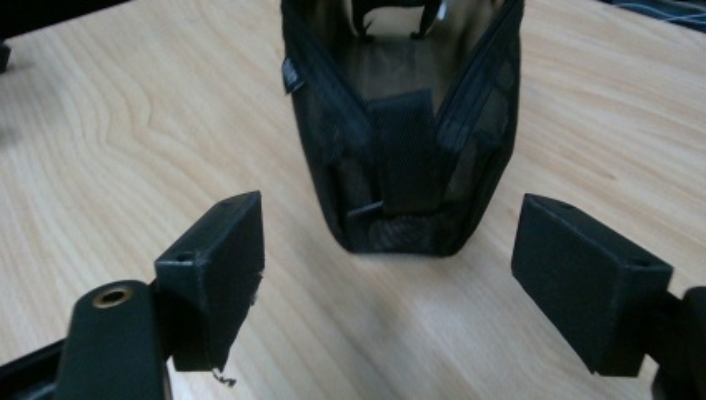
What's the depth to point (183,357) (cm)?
Approximately 7.0cm.
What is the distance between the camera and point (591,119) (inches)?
It's 8.5in away.
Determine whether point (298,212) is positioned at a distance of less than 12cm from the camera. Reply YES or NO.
NO
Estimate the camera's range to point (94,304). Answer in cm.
That's 6.2cm.
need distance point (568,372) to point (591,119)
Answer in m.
Estimated: 0.155m.
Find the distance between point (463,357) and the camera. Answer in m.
I'd say 0.136m.
